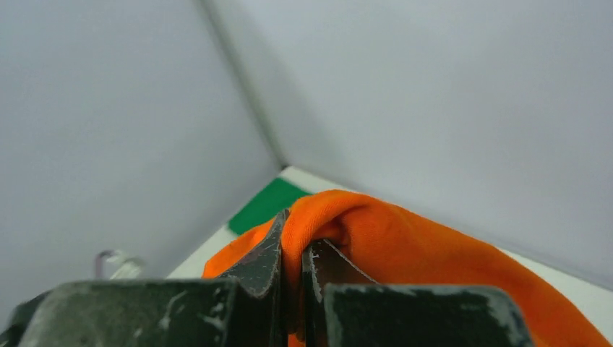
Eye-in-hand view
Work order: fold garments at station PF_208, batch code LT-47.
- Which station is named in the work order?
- The work order names station PF_208.
- Figure out whether the spot at pixel <477, 82> or the spot at pixel <175, 238> is nearer the camera.
- The spot at pixel <477, 82>
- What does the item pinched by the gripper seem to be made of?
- It seems to be made of soft fabric.
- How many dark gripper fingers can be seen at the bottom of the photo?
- There are two dark gripper fingers.
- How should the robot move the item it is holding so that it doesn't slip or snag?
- Keep a firm pinch on it and lift it slowly, letting the loose part hang clear of anything nearby.
- Pick the nearer of the orange t-shirt located at <412, 246> and the spot at pixel <463, 118>.
- The orange t-shirt located at <412, 246>
